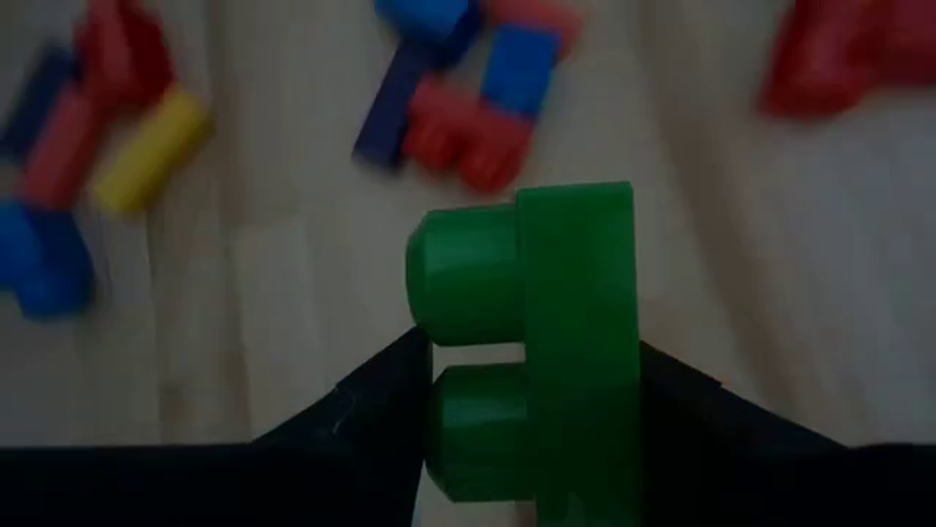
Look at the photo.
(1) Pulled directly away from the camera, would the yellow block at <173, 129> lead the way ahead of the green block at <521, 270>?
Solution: yes
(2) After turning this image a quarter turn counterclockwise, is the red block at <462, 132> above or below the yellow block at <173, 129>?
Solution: above
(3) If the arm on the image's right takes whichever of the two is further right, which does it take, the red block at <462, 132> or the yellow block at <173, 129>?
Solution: the red block
